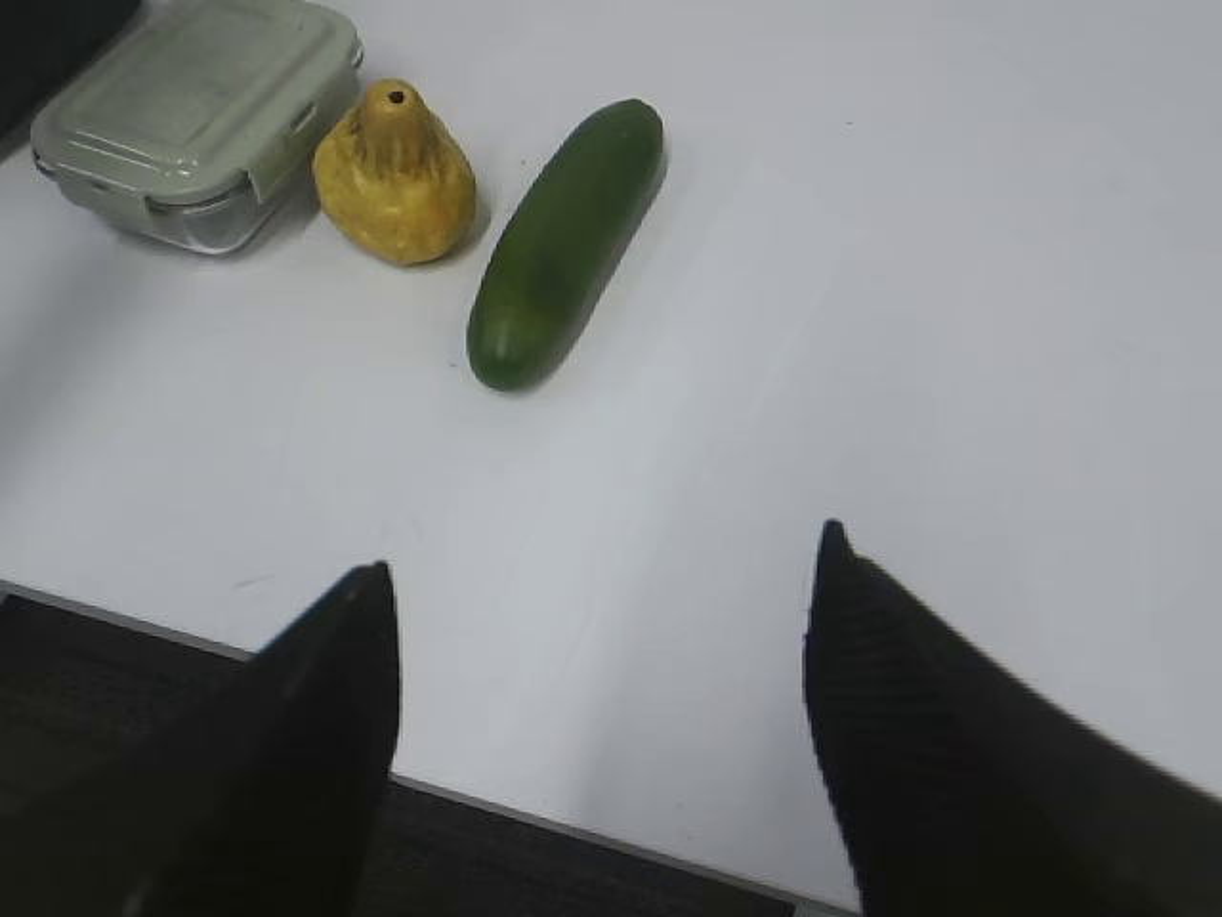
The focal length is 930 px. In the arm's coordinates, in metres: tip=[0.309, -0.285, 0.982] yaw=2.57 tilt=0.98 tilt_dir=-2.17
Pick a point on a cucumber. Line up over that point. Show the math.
Cucumber: pixel (564, 237)
Where the gripper would land: (567, 856)
Error right in the picture: about -0.004 m
Error up in the picture: about 0.242 m
Picture right, in the arm's axes = (cos(yaw), sin(yaw)) = (cos(2.57), sin(2.57)) = (-0.841, 0.541)
Picture up, in the arm's axes = (-sin(yaw), cos(yaw)) = (-0.541, -0.841)
Move = error right * picture right + error up * picture up = -0.004 * (-0.841, 0.541) + 0.242 * (-0.541, -0.841) = (-0.128, -0.206) m
New position = tip + move = (0.309, -0.285) + (-0.128, -0.206) = (0.181, -0.491) m
Length of the move = sqrt((-0.128)^2 + (-0.206)^2) = 0.243 m
Lined up before the move (within 0.02 m)? 0.243 >= 0.02, so no
